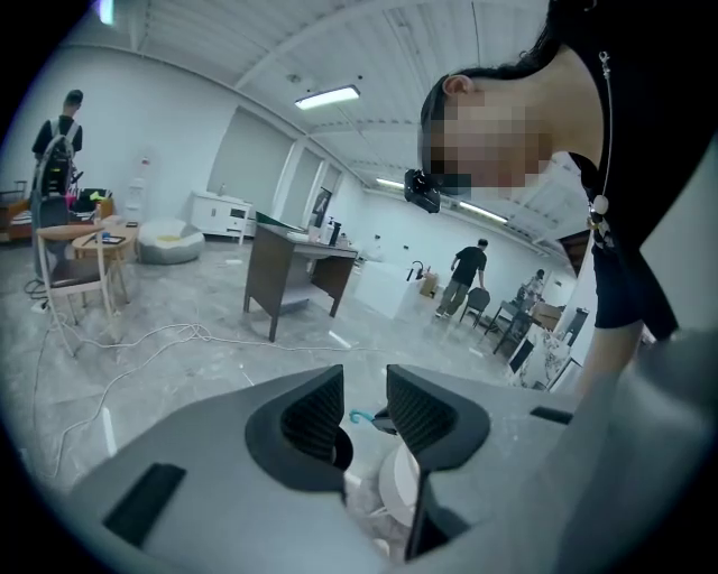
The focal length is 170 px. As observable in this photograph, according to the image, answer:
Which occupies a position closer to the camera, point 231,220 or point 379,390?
point 379,390

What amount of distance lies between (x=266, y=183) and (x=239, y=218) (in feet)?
3.52

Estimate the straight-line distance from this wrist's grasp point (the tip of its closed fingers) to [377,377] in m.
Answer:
1.20

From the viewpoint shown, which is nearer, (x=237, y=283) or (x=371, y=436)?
(x=371, y=436)

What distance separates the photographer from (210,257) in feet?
5.91

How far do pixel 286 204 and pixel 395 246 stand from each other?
3263mm

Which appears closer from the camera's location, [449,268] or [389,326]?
[389,326]

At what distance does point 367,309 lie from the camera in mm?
2174

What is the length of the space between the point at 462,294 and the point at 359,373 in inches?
99.21

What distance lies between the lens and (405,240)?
491.4 centimetres

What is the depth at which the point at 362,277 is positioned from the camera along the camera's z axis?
7.702ft

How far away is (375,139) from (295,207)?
2.38 meters

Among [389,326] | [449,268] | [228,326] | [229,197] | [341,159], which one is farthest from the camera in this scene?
[449,268]

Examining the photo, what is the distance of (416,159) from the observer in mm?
2856

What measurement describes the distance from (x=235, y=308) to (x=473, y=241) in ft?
16.74

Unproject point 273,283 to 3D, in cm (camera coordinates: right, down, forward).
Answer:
(-55.2, -0.2, 99.4)

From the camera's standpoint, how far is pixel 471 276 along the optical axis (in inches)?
105.10

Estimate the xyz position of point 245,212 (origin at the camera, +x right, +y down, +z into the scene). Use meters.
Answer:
(-2.019, -1.242, 2.485)

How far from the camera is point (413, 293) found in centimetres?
250.7

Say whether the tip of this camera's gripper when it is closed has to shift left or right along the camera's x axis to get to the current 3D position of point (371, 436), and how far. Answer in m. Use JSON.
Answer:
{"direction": "right", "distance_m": 0.047}

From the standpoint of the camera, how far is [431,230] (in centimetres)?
452.3

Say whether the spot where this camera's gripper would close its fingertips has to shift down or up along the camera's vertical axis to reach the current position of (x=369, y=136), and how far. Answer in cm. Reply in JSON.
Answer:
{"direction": "up", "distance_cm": 270.5}

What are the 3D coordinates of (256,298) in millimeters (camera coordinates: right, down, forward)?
(-764, 112, 1119)

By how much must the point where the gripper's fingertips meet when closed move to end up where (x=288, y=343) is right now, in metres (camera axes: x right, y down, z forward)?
(-0.524, 0.379, 1.010)

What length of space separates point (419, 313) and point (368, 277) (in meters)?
1.17

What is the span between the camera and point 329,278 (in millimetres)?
1662

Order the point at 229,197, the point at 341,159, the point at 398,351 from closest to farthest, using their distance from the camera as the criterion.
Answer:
the point at 398,351 → the point at 229,197 → the point at 341,159
